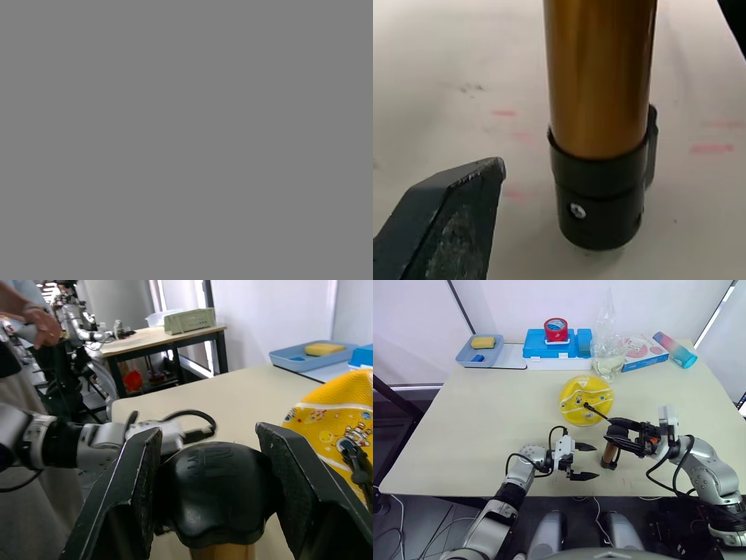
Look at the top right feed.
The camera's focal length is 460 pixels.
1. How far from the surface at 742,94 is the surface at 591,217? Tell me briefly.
That's roughly 143mm.
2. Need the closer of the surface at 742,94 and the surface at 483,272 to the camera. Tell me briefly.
Closer: the surface at 483,272
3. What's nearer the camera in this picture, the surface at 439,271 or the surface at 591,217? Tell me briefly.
Should be the surface at 439,271.
